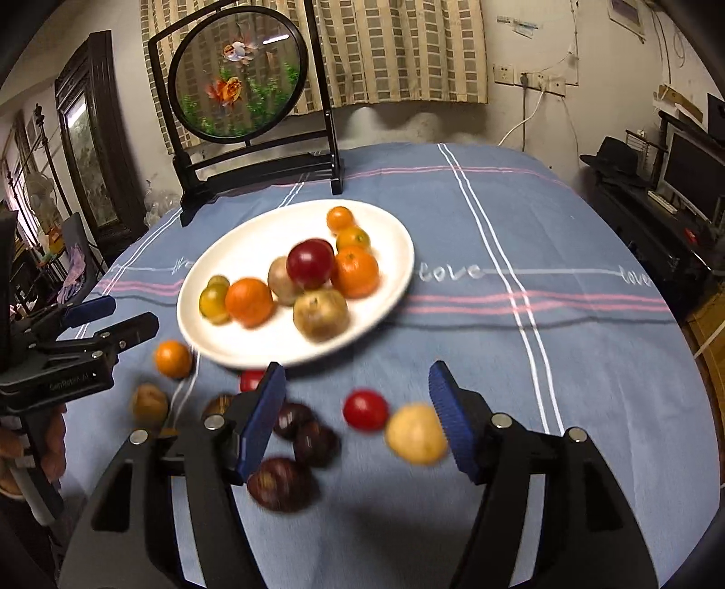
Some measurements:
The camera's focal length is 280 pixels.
Is the spot at (x=333, y=419) nearer than 8.9 cm to the camera or not?
1. Yes
2. No
Answer:
2
Can you tell how far the spot at (x=556, y=156) is from the camera?
1. 88.3 cm
2. 182.1 cm
3. 375.5 cm
Answer:
1
Which one is less deep in the scene, the spot at (x=336, y=144) or the spot at (x=440, y=316)?
1. the spot at (x=336, y=144)
2. the spot at (x=440, y=316)
Answer:
2
camera to the spot at (x=423, y=103) distance pls
1. 87.5 cm
2. 48.7 cm
3. 157.2 cm
Answer:
1
Relative to the camera, is the spot at (x=400, y=283) nearer than the spot at (x=400, y=94)?
1. No
2. Yes
Answer:
2
For the log: distance between the spot at (x=400, y=283) and the spot at (x=556, y=156)?
1. 55.1 cm
2. 82.0 cm
3. 122.2 cm
4. 182.1 cm
Answer:
3
How far from the spot at (x=440, y=316) is the spot at (x=423, y=103)?
1. 195.9 cm
2. 101.7 cm
3. 377.2 cm
Answer:
2
